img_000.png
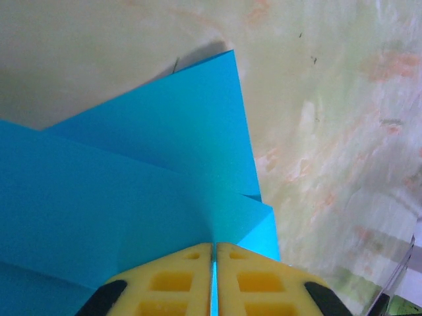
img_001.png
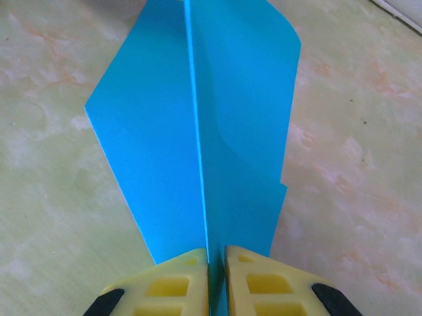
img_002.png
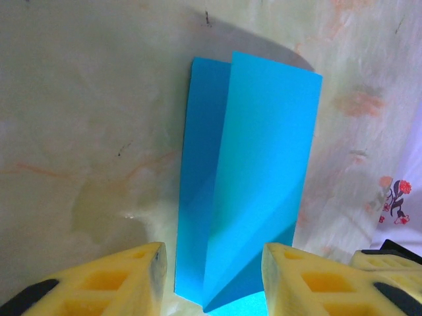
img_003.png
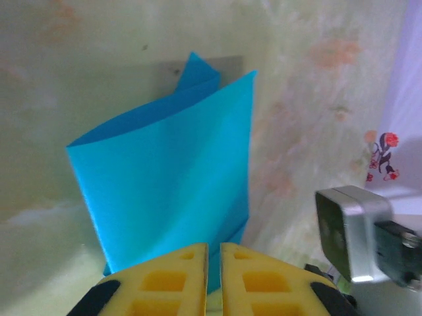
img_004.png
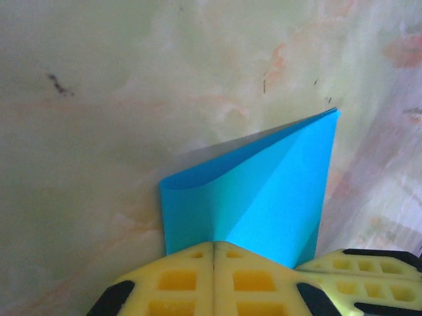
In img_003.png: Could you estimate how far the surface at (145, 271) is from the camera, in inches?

Estimated at 2.8 in.

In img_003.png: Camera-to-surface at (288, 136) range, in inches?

Approximately 7.8 in.

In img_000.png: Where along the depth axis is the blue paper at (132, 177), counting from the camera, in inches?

2.5 in or so.

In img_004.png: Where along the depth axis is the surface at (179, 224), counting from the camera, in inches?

Around 3.1 in.

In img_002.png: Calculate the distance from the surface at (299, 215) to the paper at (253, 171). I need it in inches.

It's about 4.5 in.

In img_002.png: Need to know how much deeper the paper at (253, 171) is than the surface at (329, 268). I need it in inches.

The gap is 1.4 in.

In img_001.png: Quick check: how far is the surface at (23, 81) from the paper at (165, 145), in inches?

They're about 2.7 in apart.

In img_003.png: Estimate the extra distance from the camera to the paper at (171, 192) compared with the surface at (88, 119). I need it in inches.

Depth difference is 1.2 in.

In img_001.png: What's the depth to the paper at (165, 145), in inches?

Its depth is about 4.7 in.

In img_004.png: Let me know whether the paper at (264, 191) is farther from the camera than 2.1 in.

Yep

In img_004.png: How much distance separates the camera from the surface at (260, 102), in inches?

The camera is 3.4 in from the surface at (260, 102).

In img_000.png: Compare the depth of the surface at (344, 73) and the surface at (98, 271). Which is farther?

The surface at (344, 73) is deeper.

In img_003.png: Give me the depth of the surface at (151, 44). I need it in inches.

Close to 3.7 in.

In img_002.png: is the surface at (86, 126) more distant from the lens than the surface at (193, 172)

Nope

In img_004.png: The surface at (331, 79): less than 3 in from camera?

Nope

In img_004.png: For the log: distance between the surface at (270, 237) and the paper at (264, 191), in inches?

Close to 1.1 in.

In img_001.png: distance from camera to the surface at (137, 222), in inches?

4.2 in or so.

